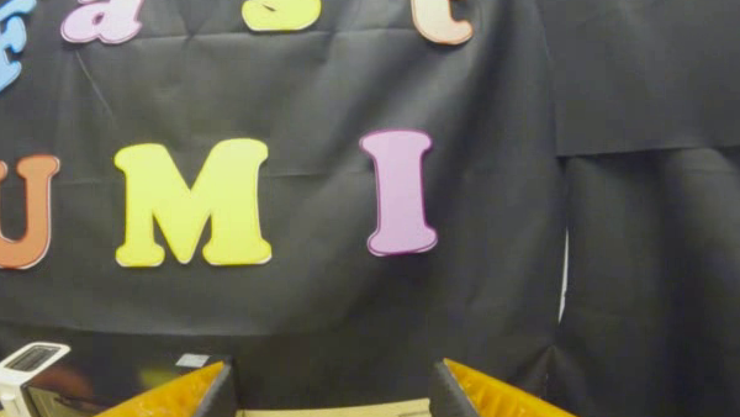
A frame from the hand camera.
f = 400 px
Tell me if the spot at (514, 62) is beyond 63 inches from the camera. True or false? False
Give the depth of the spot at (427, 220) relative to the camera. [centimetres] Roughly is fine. 89 centimetres
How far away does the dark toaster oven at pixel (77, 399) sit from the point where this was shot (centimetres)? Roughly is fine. 40 centimetres
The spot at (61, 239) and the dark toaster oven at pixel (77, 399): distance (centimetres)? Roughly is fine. 48 centimetres
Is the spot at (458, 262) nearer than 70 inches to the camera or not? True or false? True
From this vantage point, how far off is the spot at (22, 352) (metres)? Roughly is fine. 0.55 metres
